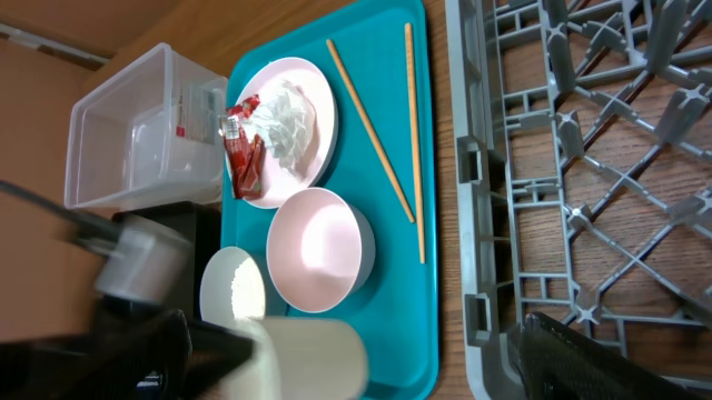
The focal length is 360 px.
is the plate at <293, 70> more right than the gripper fingers
Yes or no?
no
Horizontal alignment with the teal tray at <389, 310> requires moving which way, left or right?
right
How far away from the fingertips is the bowl at <319, 238> in meters?
0.300 m
Does the robot need to move its hand up or down, as its camera sees things, to point at the plate at <293, 70>?
up
How far in the gripper's pointing direction does the plate at <293, 70> lie beyond the fingertips in meters?
0.386 m
